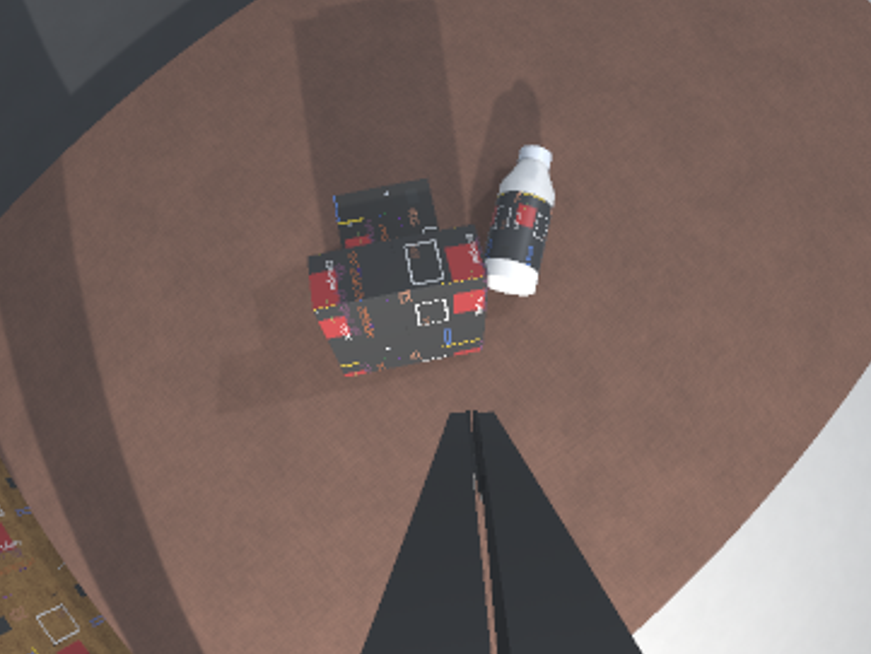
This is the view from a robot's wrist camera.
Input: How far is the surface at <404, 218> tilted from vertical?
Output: About 90 deg
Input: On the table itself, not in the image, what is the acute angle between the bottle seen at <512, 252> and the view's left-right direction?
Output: About 76 deg
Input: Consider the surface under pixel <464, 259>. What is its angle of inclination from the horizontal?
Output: About 17 deg
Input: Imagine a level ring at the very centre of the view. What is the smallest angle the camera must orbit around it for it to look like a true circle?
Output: About 10 deg
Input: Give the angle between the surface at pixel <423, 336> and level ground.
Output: About 73 deg
